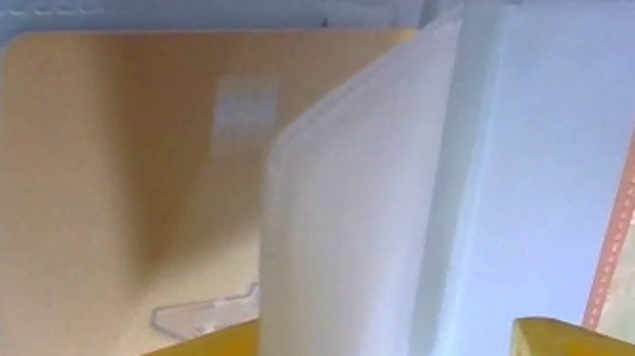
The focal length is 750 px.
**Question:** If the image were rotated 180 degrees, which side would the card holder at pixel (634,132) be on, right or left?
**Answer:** left

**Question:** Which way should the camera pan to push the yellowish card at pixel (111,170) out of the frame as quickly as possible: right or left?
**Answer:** right

